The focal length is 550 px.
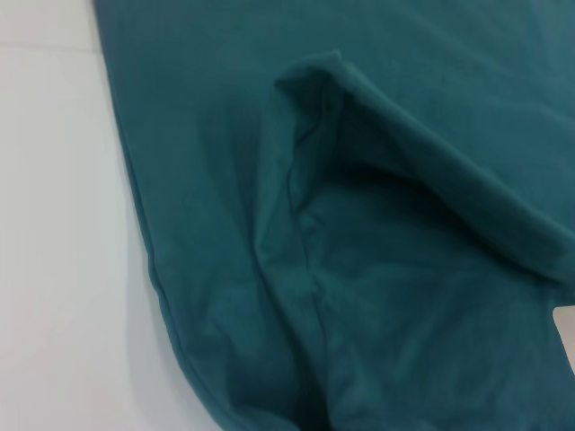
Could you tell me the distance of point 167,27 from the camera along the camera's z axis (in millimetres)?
296

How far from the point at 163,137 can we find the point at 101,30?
0.073 meters

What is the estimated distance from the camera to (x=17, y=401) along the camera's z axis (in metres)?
0.190

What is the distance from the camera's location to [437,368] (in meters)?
0.236

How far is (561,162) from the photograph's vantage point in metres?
0.346

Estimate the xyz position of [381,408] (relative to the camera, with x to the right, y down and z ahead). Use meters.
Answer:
(0.039, 0.074, 0.215)

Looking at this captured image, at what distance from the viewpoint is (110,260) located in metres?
0.225

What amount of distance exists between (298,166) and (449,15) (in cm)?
21.7

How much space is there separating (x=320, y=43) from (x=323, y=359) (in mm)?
199

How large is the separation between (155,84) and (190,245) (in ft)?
0.299

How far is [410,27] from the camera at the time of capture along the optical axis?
0.370 metres

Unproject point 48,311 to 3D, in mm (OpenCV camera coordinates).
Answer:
(-88, 35, 208)

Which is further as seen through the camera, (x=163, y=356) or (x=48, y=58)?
(x=48, y=58)

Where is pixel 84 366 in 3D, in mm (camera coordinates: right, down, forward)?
(-72, 54, 202)

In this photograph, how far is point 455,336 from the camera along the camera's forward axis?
0.247 m

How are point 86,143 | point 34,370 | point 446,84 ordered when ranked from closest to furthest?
point 34,370, point 86,143, point 446,84

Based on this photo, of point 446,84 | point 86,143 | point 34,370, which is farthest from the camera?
point 446,84

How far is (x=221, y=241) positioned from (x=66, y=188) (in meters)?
0.070

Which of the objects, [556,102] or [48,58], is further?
[556,102]

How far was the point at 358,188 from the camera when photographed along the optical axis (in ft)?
0.892

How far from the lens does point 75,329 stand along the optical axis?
0.681ft

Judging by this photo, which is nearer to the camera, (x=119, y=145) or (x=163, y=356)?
(x=163, y=356)

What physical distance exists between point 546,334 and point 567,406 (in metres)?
0.037
